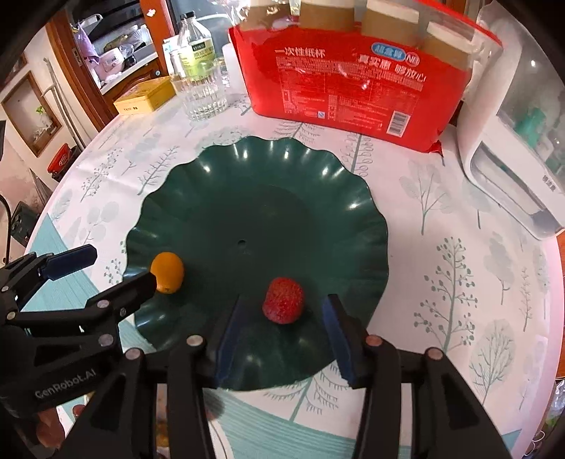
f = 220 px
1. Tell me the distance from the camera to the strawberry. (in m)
0.139 metres.
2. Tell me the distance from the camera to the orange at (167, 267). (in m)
0.156 metres.
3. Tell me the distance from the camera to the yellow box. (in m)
0.309 metres.
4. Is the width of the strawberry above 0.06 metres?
No.
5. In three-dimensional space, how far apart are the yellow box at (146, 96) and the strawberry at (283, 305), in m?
0.489 metres.
